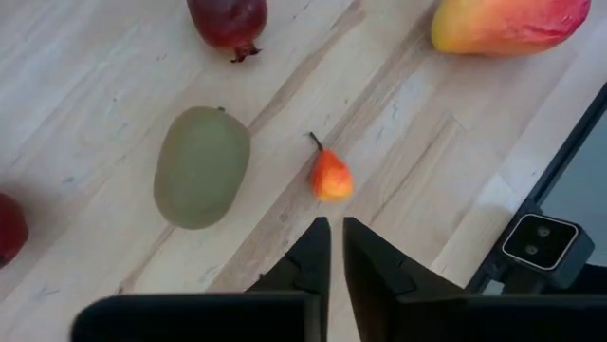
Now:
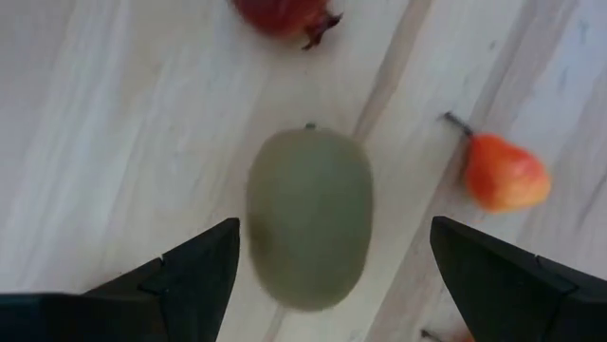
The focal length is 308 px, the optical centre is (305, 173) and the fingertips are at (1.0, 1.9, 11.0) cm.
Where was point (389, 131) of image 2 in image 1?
[273, 132]
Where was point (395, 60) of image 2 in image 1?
[288, 89]
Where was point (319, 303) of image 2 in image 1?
[191, 223]
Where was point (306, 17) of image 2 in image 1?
[238, 43]
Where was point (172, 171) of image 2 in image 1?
[106, 111]
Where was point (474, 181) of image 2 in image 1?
[314, 177]
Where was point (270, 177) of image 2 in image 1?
[182, 132]
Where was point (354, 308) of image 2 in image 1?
[217, 247]
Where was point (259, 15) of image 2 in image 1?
[208, 29]
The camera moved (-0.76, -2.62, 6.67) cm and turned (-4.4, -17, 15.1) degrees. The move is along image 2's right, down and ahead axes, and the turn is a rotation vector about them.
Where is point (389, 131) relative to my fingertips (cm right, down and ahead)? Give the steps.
Same point in image 1: (273, 132)
Lens distortion: small
Corrected for the turn = (273, 132) rotated by (4.4, 17, -15.1) degrees = (351, 105)
Parallax in x = 351 − 389 = -38 px
Pixels from centre = 351 − 305 = 46 px
Depth = (focal length × move right − pixels from centre × move ahead) / parallax = (308 × (-0.76) − 46 × 6.67) / (-38) = (-234.08 − 306.82) / (-38) = -540.9 / (-38) = 14.2 cm
Right of the camera = (x − centre x) × depth / focal length = (389 − 305) × 14.2 / 308 = 3.9 cm
Down from the camera = (y − centre y) × depth / focal length = (131 − 173) × 14.2 / 308 = -1.9 cm
From the fingertips = (right, down, depth) − fingertips = (3.9, -1.9, 14.2) − (1.0, 1.9, 11.0) = (2.9, -3.8, 3.2) cm
If I closed now, would that point be between the fingertips? no
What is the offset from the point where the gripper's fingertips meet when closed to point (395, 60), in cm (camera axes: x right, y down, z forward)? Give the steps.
Same point in image 1: (288, 89)
Lens distortion: small
Corrected for the turn = (288, 89) rotated by (4.4, 17, -15.1) degrees = (355, 57)
Parallax in x = 355 − 395 = -40 px
Pixels from centre = 355 − 305 = 50 px
Depth = (focal length × move right − pixels from centre × move ahead) / parallax = (308 × (-0.76) − 50 × 6.67) / (-40) = (-234.08 − 333.5) / (-40) = -567.58 / (-40) = 14.2 cm
Right of the camera = (x − centre x) × depth / focal length = (395 − 305) × 14.2 / 308 = 4.1 cm
Down from the camera = (y − centre y) × depth / focal length = (60 − 173) × 14.2 / 308 = -5.2 cm
From the fingertips = (right, down, depth) − fingertips = (4.1, -5.2, 14.2) − (1.0, 1.9, 11.0) = (3.1, -7.1, 3.2) cm
If I closed now, would that point be between the fingertips? no
